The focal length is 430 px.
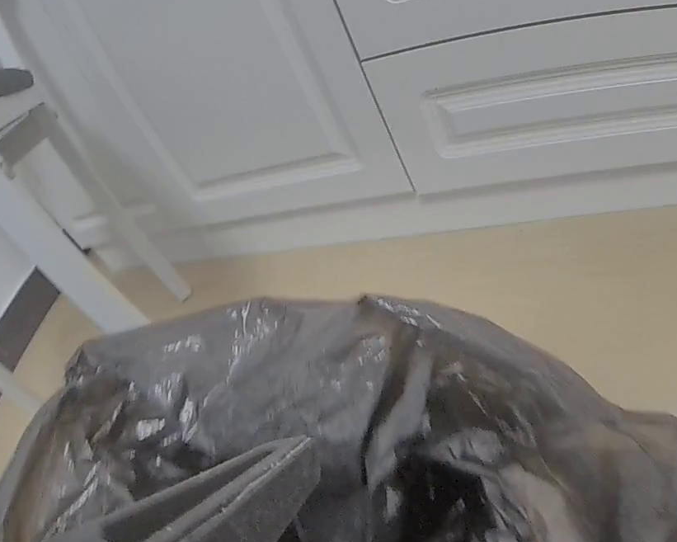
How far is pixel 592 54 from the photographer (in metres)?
0.317

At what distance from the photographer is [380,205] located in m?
0.577

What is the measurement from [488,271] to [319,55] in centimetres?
31.5

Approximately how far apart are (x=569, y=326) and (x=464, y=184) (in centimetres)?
20.9

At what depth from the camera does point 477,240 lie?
54.4cm

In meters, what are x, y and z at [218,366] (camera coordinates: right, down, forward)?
(-0.050, 0.038, 0.182)

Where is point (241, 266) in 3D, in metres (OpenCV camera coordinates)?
(-0.166, -0.007, 0.763)

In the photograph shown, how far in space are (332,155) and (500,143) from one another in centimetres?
20.8

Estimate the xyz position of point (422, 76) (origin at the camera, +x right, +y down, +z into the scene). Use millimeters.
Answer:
(76, -197, 405)

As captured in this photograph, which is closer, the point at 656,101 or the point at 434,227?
the point at 656,101

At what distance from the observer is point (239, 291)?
72.3 centimetres

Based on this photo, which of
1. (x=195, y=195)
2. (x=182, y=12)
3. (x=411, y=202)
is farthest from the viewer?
(x=195, y=195)

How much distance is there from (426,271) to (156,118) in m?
0.423

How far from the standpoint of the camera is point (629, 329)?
0.357 meters

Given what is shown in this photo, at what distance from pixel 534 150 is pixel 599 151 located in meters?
0.074

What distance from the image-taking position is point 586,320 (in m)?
0.391

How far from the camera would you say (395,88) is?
42.6cm

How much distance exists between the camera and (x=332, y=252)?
0.668 m

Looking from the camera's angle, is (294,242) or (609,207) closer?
(609,207)

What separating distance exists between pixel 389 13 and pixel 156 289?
68.3cm

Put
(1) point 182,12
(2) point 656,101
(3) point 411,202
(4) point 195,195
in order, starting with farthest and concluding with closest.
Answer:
1. (4) point 195,195
2. (3) point 411,202
3. (1) point 182,12
4. (2) point 656,101

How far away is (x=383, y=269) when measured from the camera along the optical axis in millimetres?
593

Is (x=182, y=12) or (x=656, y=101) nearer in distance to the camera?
(x=656, y=101)
